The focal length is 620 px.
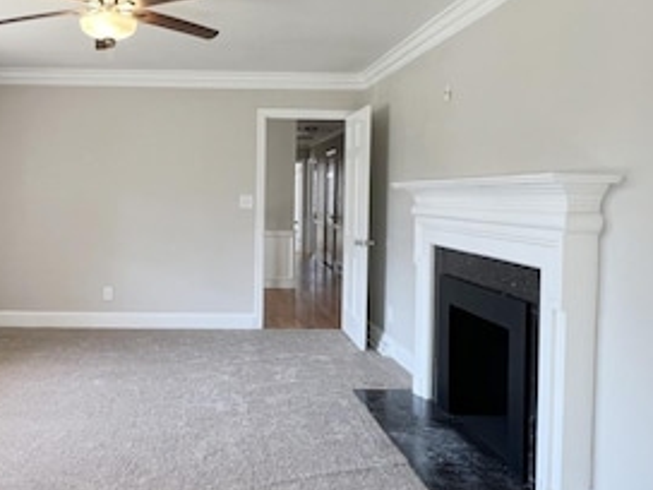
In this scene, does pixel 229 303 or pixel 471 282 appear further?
pixel 229 303

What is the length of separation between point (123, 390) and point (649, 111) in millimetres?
3253

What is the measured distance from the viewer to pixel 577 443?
2733 millimetres

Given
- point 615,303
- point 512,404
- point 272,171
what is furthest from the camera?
point 272,171

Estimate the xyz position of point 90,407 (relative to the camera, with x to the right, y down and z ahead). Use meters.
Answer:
(-1.46, 0.98, 3.61)

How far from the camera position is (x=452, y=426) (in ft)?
12.2

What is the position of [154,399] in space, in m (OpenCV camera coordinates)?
(-1.11, 0.97, 3.83)

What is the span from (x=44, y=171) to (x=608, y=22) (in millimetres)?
4732

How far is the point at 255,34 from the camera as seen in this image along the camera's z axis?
168 inches

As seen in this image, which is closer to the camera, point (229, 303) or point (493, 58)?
point (493, 58)

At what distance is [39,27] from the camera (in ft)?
12.7

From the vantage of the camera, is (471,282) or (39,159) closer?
(471,282)

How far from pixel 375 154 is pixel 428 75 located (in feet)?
4.37

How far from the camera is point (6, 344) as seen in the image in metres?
4.90

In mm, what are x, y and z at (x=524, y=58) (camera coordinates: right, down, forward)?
(926, -926, 3204)

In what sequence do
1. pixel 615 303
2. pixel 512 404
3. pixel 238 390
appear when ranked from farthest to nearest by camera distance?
pixel 238 390 → pixel 512 404 → pixel 615 303

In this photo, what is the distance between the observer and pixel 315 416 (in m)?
3.76

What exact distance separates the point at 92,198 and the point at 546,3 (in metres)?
4.19

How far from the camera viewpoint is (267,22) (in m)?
3.98

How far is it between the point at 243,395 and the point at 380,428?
933mm

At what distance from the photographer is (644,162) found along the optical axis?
2.42 meters

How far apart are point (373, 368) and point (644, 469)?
8.23 ft

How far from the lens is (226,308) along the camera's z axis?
5935mm
